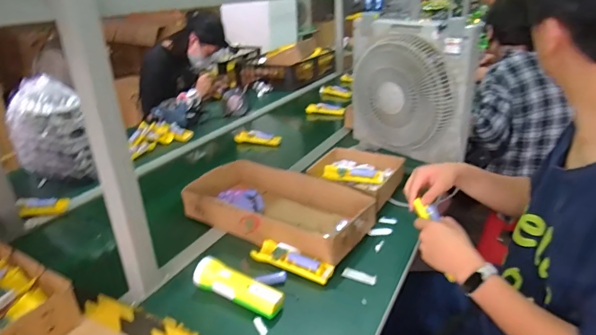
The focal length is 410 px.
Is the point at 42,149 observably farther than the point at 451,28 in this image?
Yes

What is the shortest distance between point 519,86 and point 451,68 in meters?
0.63

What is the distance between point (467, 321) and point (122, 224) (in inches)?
26.55

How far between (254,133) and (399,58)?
0.61 m

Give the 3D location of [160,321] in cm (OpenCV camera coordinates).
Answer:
(-22.6, 25.5, 66.5)

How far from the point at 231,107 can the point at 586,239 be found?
4.614ft

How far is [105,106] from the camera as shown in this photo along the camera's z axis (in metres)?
0.62

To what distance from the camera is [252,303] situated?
0.68 metres

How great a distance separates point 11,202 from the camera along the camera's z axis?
3.121 ft

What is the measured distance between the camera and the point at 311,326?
661 mm

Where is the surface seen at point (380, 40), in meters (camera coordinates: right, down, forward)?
(0.230, -0.353, 1.125)

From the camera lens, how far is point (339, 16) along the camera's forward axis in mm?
2305

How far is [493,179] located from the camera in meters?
0.81

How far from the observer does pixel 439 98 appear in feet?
3.31

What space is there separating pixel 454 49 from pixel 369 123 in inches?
13.04

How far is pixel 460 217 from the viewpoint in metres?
1.88

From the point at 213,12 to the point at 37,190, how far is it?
3.806 ft

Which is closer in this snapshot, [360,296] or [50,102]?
[360,296]

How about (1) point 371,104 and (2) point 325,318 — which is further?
(1) point 371,104

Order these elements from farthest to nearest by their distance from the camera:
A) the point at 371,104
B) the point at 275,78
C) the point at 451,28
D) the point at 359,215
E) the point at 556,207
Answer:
the point at 275,78, the point at 371,104, the point at 451,28, the point at 359,215, the point at 556,207

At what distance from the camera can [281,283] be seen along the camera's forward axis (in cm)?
75.1

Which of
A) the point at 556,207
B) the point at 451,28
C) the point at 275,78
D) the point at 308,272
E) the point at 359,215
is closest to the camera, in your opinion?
the point at 556,207

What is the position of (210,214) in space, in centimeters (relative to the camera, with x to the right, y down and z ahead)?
(-19.7, 10.6, 91.3)
